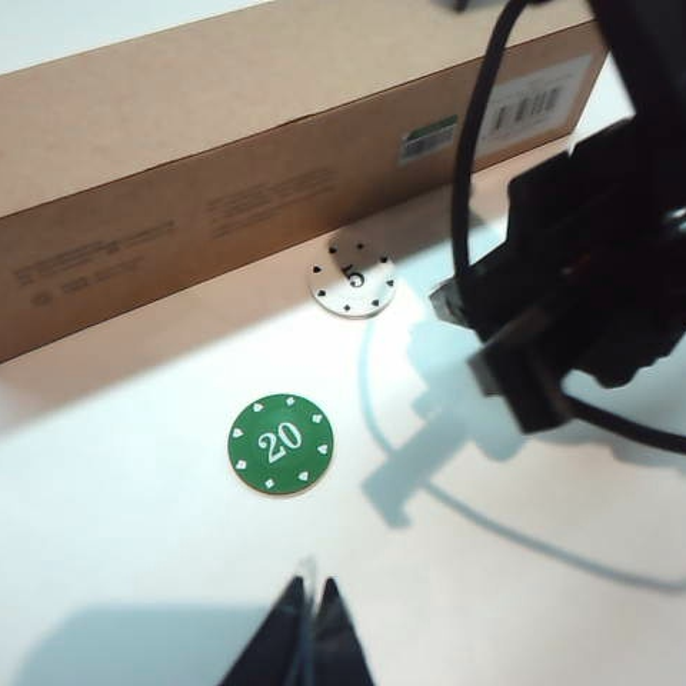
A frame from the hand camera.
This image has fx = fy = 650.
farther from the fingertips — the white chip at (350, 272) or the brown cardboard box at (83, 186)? the white chip
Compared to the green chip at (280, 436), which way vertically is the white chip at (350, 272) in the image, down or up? up
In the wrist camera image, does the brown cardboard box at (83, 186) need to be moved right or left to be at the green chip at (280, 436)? right
